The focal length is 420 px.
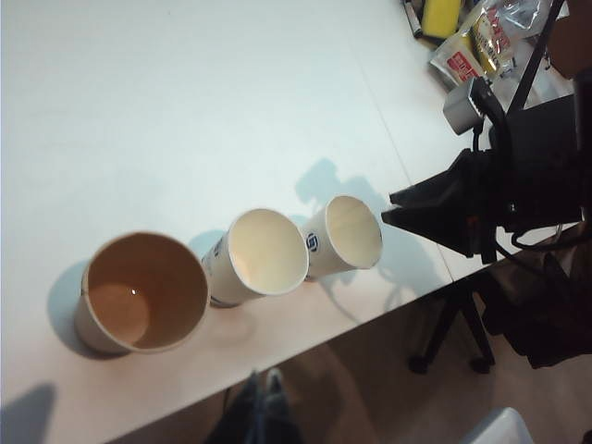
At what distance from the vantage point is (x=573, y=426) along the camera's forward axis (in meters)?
2.28

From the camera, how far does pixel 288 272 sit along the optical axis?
34.9 centimetres

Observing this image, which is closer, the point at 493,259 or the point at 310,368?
the point at 493,259

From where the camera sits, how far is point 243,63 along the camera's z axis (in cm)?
51.5

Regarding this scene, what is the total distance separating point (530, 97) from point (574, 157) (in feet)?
2.30

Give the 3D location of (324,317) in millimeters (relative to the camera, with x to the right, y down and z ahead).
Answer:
(21, 101, 446)

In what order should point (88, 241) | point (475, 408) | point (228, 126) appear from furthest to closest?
point (475, 408)
point (228, 126)
point (88, 241)

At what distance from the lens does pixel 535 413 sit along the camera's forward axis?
2128mm

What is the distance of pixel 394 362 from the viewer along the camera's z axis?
5.540ft

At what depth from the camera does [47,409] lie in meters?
0.28

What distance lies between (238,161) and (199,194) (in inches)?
2.59

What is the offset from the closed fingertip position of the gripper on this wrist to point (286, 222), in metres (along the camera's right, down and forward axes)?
(-0.006, -0.039, 0.254)

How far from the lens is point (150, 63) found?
43.4 cm

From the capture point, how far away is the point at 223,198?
426 millimetres

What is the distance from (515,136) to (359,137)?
287mm

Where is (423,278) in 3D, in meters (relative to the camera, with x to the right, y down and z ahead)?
(0.161, 0.075, 0.568)

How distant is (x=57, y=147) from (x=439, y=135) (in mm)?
597

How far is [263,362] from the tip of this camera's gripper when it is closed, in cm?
30.7

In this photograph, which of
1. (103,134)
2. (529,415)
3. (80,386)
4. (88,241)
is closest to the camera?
(80,386)

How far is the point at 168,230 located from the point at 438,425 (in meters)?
1.70

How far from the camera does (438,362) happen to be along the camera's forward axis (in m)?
1.84

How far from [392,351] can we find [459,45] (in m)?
1.26

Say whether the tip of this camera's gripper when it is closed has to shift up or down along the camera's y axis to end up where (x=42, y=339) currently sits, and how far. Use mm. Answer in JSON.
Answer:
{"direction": "down", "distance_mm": 44}

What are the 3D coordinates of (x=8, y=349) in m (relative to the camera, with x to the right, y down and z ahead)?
(-0.198, 0.084, 0.281)

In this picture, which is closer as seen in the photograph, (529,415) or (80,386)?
(80,386)

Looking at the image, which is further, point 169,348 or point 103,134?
point 103,134

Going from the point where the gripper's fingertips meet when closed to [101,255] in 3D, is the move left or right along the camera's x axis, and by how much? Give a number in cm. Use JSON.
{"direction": "left", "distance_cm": 11.3}
